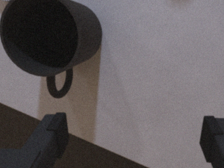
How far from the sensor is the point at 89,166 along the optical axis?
1.300 meters

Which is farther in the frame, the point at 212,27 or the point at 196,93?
the point at 196,93

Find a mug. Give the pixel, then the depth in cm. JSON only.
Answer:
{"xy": [49, 35], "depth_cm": 35.7}

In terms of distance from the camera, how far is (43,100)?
1.268ft

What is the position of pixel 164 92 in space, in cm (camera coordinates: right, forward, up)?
(7.9, 35.2, -1.3)

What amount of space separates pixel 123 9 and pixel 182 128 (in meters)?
0.199

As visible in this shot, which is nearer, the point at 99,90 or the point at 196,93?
the point at 196,93

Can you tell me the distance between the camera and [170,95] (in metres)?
0.352

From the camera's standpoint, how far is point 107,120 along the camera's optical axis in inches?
14.85

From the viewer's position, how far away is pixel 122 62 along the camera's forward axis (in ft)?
1.156

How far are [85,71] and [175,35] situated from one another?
0.466 feet

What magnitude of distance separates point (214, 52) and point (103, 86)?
16.9cm

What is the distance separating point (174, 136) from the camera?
36.5 cm

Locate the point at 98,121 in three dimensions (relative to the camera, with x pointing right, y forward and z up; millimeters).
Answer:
(-22, 380, -61)

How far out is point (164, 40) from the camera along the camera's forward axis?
13.22 inches

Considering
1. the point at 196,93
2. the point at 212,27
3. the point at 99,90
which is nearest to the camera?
the point at 212,27

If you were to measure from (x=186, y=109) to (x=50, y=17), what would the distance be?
0.796 feet

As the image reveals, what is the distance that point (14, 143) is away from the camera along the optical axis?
4.397 ft
